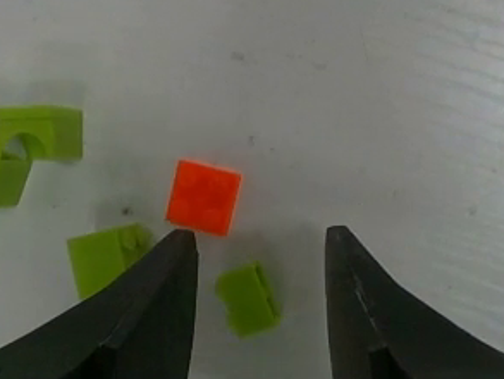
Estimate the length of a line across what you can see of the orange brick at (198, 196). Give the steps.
True size ≈ 1.7 cm
Edges: (171, 189), (236, 206)
Size in pixels = sqrt((236 - 171)^2 + (206 - 189)^2) = 67 px
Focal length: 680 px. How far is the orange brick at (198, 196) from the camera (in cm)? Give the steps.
Distance from the camera = focal length * true size / size in pixels = 680 * 1.7 / 67 = 17.3 cm
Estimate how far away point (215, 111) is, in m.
0.171
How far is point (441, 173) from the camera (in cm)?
16.1
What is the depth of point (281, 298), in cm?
16.7
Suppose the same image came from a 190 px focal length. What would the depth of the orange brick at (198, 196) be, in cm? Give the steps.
Distance from the camera = focal length * true size / size in pixels = 190 * 1.7 / 67 = 4.8 cm
